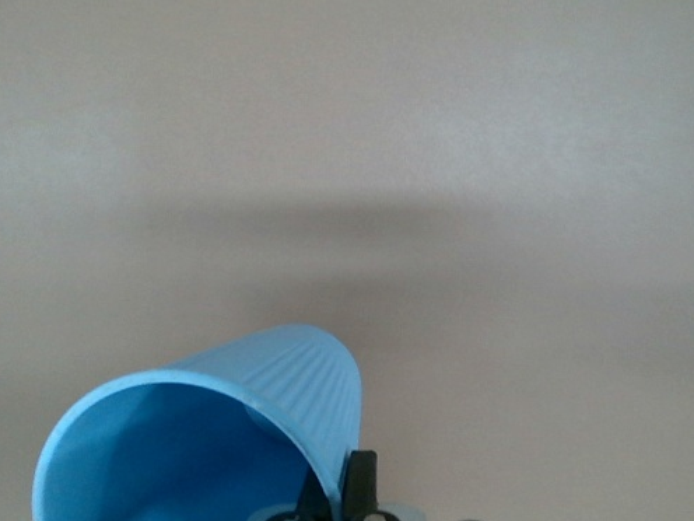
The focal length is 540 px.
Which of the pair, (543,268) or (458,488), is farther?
(458,488)

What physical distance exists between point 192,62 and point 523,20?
0.247 meters

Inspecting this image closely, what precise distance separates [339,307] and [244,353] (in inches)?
9.58

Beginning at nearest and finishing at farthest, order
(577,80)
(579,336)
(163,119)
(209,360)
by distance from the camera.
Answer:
1. (209,360)
2. (577,80)
3. (579,336)
4. (163,119)

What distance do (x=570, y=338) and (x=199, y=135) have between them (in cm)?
32.8

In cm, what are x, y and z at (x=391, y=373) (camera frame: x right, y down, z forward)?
(3.6, 9.1, 43.4)

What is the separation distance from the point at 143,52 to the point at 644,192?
0.391 m

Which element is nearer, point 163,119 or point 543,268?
point 543,268

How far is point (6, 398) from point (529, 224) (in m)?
0.485

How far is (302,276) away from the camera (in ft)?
1.430

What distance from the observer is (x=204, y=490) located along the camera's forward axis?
196 millimetres

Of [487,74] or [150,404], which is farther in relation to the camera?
[487,74]

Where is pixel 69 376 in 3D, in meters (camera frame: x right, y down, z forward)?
(-0.246, 0.103, 0.490)

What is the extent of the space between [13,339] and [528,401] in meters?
0.449

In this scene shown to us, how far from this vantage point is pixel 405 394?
435 mm

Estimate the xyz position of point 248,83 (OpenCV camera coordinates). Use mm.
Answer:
(-74, -134, 421)

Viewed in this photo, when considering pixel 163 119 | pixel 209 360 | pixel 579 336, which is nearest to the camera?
pixel 209 360

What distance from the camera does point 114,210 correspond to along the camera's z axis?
45.7 centimetres

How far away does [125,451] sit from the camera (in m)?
0.172

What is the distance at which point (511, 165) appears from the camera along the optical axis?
394 mm

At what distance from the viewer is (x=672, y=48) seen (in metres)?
0.362

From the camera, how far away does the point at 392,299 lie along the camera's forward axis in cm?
42.5

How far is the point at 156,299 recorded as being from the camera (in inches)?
18.21
